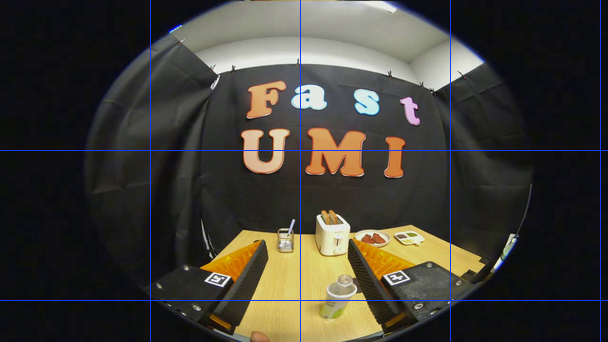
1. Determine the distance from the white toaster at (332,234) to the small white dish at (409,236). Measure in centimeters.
roughly 44.4 centimetres
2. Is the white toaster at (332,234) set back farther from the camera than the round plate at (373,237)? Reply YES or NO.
NO
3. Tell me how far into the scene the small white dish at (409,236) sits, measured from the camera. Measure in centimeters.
roughly 63.0 centimetres
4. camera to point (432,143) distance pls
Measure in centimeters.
roughly 88.1 centimetres
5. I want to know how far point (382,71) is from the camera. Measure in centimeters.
roughly 90.1 centimetres
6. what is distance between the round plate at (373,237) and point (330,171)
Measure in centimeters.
roughly 46.7 centimetres
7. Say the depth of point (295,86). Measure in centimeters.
roughly 85.3 centimetres
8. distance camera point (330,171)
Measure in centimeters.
roughly 85.6 centimetres
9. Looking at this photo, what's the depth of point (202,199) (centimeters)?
roughly 81.0 centimetres
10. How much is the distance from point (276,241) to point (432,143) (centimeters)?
roughly 129.5 centimetres
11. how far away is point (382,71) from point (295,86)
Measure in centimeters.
roughly 78.0 centimetres
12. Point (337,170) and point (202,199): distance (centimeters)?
roughly 85.6 centimetres
